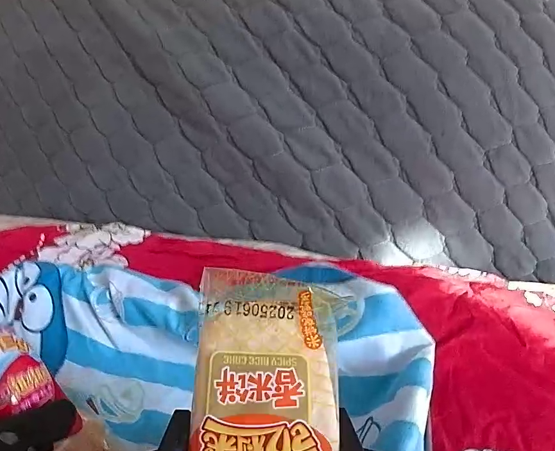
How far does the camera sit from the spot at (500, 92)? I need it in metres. Approximately 0.388 m.
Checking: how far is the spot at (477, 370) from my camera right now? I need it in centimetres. Approximately 22.7 cm.
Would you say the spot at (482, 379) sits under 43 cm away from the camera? Yes.
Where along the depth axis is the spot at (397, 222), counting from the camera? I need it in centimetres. Approximately 44.0 cm.
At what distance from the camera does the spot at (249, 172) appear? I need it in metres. Approximately 0.454 m.
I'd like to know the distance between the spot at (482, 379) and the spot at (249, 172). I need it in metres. Approximately 0.328 m.
